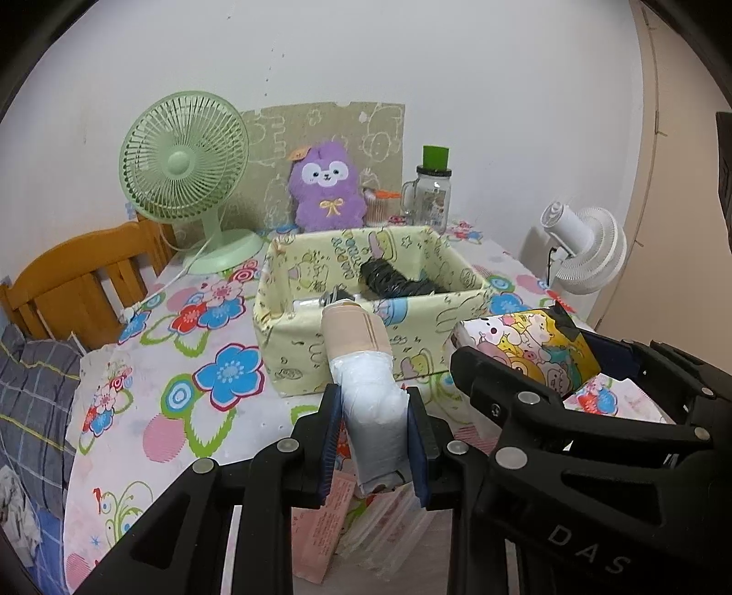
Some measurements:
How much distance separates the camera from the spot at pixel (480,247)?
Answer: Roughly 52.7 cm.
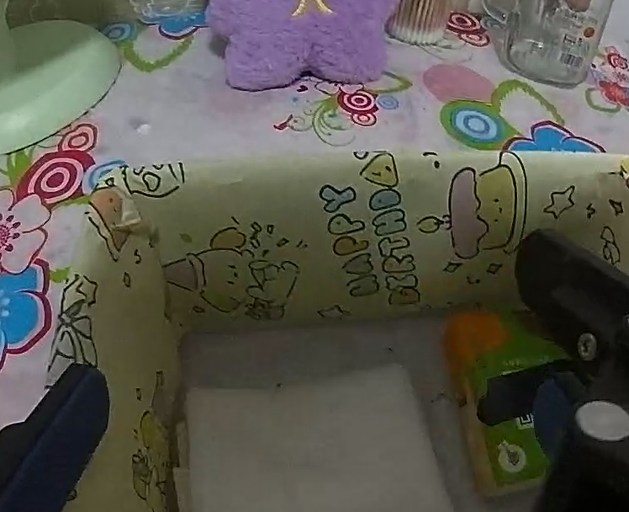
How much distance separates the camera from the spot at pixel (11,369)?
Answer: Roughly 21.1 cm.
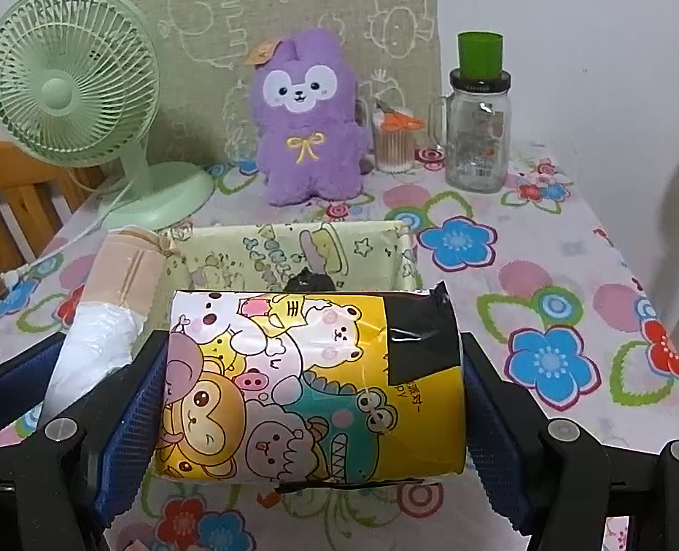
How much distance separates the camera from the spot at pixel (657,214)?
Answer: Roughly 69.0 cm.
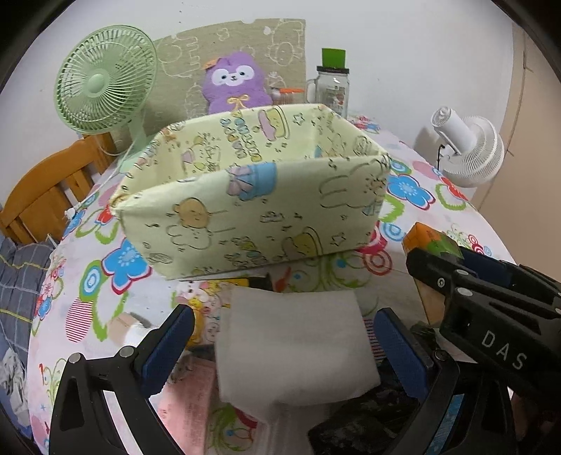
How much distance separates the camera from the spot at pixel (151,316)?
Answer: Roughly 15.9 cm.
